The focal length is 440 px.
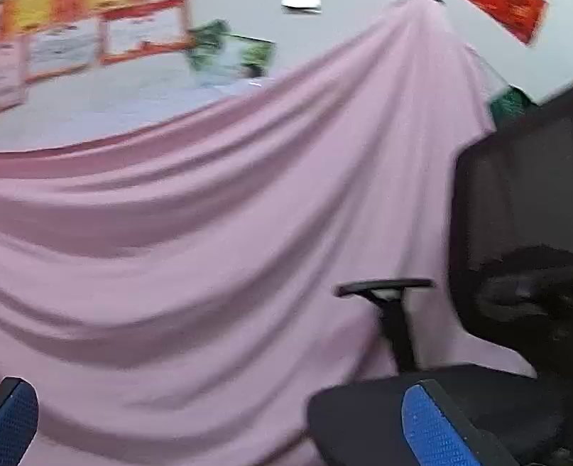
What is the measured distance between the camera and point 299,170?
109.4 cm

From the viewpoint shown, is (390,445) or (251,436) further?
(251,436)

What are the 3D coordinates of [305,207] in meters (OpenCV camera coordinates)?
(0.047, -0.061, 1.063)

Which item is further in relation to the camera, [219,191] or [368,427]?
[219,191]

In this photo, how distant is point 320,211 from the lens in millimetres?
1065

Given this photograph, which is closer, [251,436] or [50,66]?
[251,436]

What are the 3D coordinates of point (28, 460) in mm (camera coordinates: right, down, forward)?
(-642, 587, 860)

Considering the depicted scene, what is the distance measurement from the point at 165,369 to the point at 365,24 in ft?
3.718

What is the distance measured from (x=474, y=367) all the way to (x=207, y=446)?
0.636 metres

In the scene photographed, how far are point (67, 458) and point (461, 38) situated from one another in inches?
64.76

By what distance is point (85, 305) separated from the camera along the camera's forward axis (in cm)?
96.3

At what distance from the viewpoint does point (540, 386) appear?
2.004 feet

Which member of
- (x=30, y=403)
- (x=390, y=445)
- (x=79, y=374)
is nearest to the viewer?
(x=30, y=403)

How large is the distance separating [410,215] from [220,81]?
2.043 feet

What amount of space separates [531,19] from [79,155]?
1.611 metres

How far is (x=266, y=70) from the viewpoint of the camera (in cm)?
117.2

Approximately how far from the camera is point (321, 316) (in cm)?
103.7

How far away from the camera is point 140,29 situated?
1.166m

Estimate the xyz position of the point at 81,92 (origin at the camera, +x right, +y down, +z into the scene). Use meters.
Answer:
(-0.581, -0.419, 1.123)

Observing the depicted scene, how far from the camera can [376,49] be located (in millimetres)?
1175

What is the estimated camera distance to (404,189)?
1091 mm

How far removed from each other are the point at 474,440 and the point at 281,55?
123.3 cm

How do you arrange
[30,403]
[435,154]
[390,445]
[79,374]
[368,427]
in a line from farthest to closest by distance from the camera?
[435,154]
[79,374]
[368,427]
[390,445]
[30,403]
